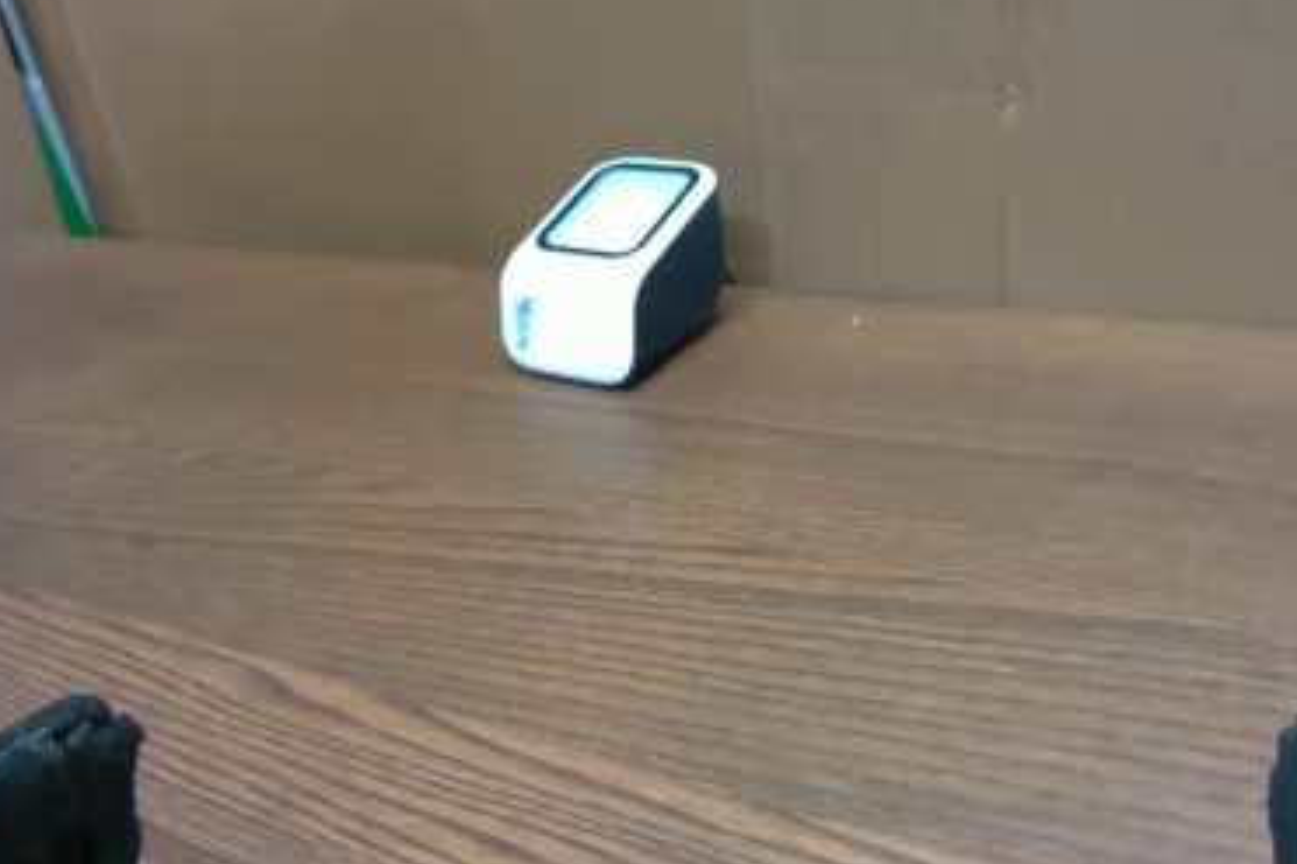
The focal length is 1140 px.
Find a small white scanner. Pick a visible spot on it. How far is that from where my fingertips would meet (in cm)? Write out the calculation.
Where the fingertips would meet: at (728, 762), depth ~ 9.5 cm
Small white scanner: at (613, 278), depth ~ 58.2 cm
Ahead = object depth - fingertip depth = 58.2 - 9.5 = 48.7 cm
Right of the fingertips ~ -6.0 cm
Down from the fingertips ~ -6.9 cm
Total distance = sqrt(ahead**2 + right**2 + down**2) = sqrt(48.7**2 + (-6.0)**2 + (-6.9)**2) = 49.6 cm
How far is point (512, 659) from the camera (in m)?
0.408
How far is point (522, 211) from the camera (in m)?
0.780
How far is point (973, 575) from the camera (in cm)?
42.5
